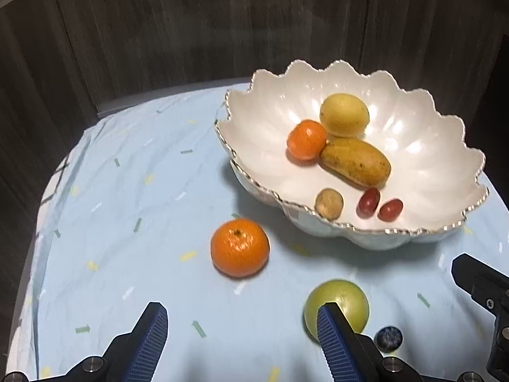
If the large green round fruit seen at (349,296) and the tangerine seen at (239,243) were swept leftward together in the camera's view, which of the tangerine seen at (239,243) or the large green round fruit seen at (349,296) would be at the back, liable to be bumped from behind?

the large green round fruit

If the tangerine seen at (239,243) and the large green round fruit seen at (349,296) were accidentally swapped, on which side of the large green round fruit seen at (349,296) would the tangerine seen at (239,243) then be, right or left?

right

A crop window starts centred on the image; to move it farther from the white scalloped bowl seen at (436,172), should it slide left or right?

left

